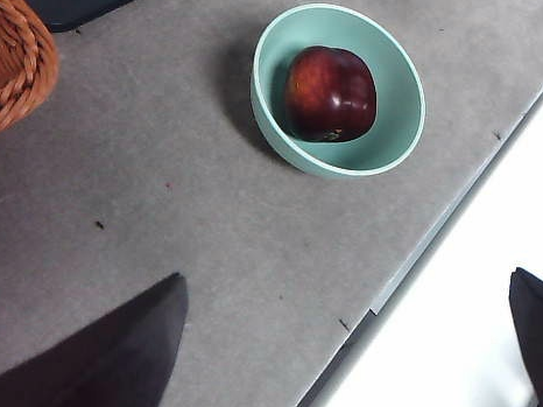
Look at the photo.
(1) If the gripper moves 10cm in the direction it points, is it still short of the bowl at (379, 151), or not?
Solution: Yes
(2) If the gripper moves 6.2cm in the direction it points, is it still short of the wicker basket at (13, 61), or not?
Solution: Yes
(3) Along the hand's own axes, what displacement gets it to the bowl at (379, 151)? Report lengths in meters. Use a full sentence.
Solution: Using the gripper's own axes, the move from the fingertips to the bowl at (379, 151) is 0.019m to the right, 0.051m down and 0.237m forward.
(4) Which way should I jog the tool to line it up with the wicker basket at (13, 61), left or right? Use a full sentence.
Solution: Relative to my fingers, the wicker basket at (13, 61) is on my left.
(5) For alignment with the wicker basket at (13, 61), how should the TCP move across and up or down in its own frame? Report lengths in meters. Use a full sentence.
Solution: The sideways and vertical offset from the gripper's axis to the wicker basket at (13, 61) is 0.162m to the left and 0.025m up.
